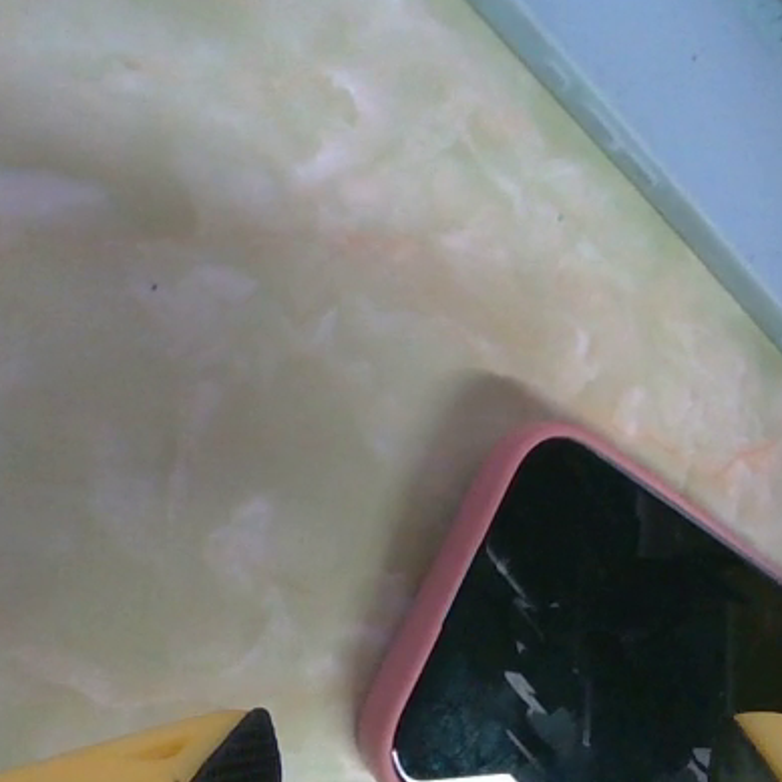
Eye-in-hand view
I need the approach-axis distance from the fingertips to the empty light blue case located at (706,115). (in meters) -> 0.148m
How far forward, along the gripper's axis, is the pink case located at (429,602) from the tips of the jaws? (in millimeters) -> 38mm
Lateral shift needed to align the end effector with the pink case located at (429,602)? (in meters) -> Left 0.012m
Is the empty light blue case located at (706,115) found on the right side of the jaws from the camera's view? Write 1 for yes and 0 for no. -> 1
